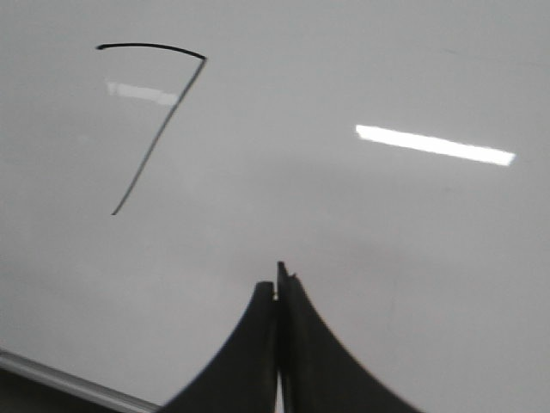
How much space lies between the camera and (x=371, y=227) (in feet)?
1.066

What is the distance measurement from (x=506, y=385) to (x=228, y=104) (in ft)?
0.980

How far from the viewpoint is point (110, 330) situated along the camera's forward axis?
0.388 metres

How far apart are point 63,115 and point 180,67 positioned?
127 mm

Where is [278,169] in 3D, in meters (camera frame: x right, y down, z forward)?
(0.005, -0.023, 0.346)

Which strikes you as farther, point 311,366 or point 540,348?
point 540,348

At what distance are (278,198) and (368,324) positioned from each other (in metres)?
0.120

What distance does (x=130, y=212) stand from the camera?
385 millimetres

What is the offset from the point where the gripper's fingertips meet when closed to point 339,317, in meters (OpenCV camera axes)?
(0.049, 0.062, 0.213)

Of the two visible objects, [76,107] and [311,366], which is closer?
[311,366]

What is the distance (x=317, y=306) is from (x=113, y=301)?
188 mm

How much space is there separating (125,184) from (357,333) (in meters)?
0.238

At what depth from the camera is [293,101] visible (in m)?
0.343

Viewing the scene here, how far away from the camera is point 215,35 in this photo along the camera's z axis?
1.187 ft

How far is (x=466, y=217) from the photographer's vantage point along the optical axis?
1.010 feet

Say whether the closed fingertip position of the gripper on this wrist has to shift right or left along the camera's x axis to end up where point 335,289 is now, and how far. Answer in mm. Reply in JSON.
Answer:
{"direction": "right", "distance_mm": 46}

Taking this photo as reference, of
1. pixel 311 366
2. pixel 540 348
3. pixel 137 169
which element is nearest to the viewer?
pixel 311 366

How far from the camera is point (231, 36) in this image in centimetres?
35.7

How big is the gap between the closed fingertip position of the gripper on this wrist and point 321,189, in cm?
22.5

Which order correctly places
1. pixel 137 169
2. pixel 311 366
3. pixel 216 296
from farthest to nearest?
pixel 137 169
pixel 216 296
pixel 311 366

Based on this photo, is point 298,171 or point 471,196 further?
point 298,171

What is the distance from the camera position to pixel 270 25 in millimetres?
348

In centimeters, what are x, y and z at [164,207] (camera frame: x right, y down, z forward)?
(-9.5, 1.0, 37.5)

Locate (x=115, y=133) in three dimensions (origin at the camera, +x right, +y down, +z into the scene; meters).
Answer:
(-0.144, -0.057, 0.390)

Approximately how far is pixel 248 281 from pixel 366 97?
0.572ft

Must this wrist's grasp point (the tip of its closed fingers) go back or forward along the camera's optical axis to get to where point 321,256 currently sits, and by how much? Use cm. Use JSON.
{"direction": "forward", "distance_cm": 21.8}

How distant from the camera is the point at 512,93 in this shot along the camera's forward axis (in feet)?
0.986
